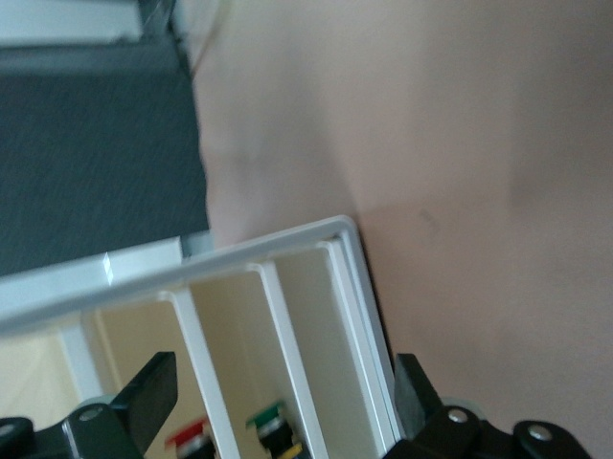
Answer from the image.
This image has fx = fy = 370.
in-plane offset from the gripper's centerline to the red-capped button near <189, 435> - left by 0.081 meters, down by 0.102 meters
forward fingertip travel left to the red-capped button near <189, 435> - 0.107 meters
